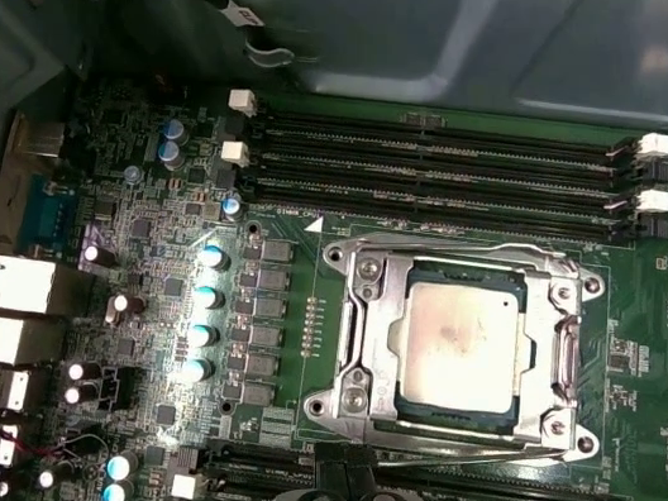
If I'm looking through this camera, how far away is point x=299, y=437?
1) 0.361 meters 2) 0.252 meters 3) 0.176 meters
3
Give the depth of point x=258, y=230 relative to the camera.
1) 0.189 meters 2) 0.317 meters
1
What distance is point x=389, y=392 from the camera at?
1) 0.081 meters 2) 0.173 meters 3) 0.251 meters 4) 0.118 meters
2
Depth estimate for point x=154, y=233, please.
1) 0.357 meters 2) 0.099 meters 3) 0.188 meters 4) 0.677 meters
3
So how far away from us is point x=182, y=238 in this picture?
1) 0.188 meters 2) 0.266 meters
1
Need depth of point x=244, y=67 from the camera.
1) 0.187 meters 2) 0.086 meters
1
